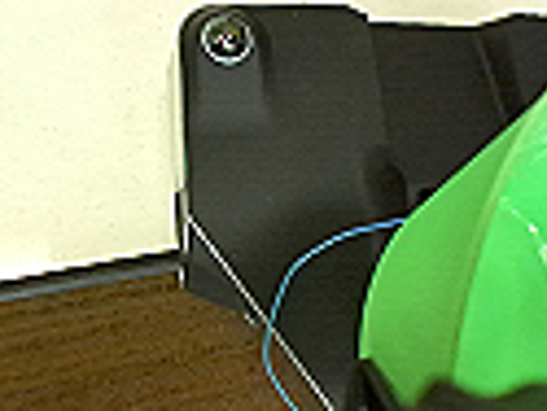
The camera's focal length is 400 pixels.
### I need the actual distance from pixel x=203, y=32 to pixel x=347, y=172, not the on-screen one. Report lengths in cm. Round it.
~21 cm

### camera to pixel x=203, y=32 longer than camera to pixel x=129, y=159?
no

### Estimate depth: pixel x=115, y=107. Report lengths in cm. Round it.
~70 cm

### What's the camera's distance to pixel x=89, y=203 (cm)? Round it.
~71 cm

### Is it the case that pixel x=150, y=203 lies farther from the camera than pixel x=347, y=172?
yes

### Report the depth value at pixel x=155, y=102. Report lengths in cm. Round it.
~71 cm

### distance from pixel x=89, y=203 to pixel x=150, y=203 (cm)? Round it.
~10 cm

